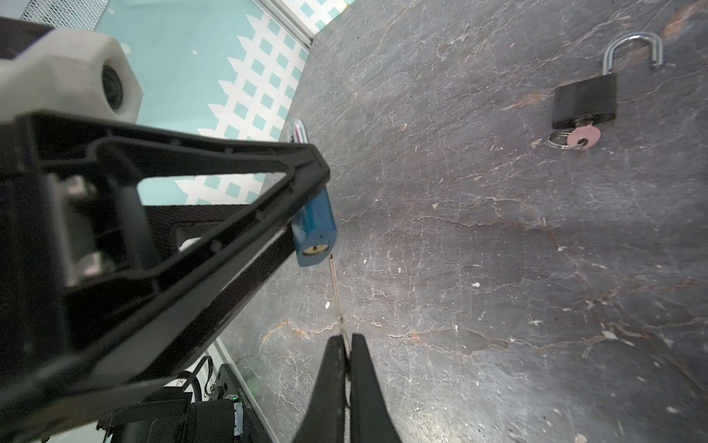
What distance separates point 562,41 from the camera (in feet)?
0.666

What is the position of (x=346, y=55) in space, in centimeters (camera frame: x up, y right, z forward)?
(28.6, -0.2, 48.3)

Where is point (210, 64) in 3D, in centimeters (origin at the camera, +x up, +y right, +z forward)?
(32.0, -31.8, 57.5)

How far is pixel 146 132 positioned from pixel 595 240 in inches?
9.04

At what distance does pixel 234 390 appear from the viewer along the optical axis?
373 mm

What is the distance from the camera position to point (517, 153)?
0.200 m

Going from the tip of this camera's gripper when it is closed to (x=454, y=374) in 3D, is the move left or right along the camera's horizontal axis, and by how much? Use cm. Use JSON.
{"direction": "right", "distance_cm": 7.9}

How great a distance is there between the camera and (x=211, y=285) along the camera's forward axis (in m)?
0.066

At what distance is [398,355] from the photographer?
0.713 ft

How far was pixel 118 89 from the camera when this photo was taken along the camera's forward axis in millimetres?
119

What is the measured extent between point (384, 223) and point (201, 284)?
229mm

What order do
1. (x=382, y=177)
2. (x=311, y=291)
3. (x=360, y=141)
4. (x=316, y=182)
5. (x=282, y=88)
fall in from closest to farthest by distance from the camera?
(x=316, y=182) < (x=382, y=177) < (x=311, y=291) < (x=360, y=141) < (x=282, y=88)

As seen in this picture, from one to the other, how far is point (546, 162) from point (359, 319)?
20.9cm

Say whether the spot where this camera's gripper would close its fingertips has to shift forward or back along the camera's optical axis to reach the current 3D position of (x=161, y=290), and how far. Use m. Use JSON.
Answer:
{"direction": "back", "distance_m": 0.036}

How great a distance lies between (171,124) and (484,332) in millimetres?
648

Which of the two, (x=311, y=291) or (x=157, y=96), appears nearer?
(x=311, y=291)

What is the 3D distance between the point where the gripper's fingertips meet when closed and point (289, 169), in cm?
6.8

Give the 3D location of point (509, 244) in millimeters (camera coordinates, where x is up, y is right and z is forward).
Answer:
(-23, 120, 184)

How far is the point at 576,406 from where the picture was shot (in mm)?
136

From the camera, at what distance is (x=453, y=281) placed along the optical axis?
0.204m

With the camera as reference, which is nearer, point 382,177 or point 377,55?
point 382,177

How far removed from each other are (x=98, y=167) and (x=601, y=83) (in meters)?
0.266

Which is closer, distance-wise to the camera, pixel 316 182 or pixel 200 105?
pixel 316 182

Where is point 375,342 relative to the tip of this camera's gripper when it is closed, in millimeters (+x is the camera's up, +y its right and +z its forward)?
(-66, 28, 143)

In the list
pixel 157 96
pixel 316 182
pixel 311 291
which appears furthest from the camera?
pixel 157 96

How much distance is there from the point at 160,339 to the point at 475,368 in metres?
0.192

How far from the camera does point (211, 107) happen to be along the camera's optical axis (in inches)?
22.86
